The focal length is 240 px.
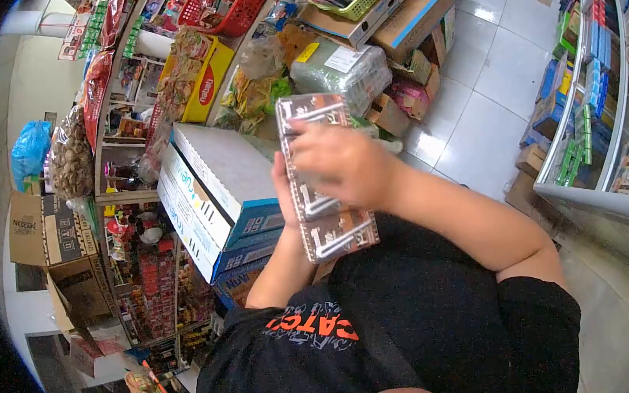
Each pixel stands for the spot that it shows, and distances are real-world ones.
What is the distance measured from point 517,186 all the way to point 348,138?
1.280m

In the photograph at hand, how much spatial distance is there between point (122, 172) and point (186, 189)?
0.622 m

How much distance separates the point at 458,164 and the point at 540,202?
0.553 m

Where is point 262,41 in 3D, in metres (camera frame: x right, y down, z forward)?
(-0.243, -0.653, 0.846)

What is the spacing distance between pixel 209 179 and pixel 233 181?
7.5 centimetres

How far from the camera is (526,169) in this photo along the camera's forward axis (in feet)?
2.460

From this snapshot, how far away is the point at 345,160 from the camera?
21.0cm

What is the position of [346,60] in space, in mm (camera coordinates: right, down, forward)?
(96, -438, 678)

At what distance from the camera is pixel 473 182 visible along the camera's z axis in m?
1.117

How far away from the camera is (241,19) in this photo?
535 mm

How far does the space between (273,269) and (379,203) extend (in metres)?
0.198

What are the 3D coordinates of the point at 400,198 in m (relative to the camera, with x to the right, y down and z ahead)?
(0.092, 0.003, 0.246)

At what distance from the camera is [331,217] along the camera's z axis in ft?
0.890

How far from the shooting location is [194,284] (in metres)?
1.464

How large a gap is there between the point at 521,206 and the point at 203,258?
1433mm

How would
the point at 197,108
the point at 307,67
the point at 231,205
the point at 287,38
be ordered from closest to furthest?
the point at 231,205, the point at 197,108, the point at 307,67, the point at 287,38

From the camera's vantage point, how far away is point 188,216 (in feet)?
1.863

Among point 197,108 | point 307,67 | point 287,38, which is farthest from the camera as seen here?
point 287,38

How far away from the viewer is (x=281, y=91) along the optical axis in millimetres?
877

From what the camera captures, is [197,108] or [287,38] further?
[287,38]

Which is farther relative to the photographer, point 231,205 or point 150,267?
point 150,267

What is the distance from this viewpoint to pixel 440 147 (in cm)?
121.6
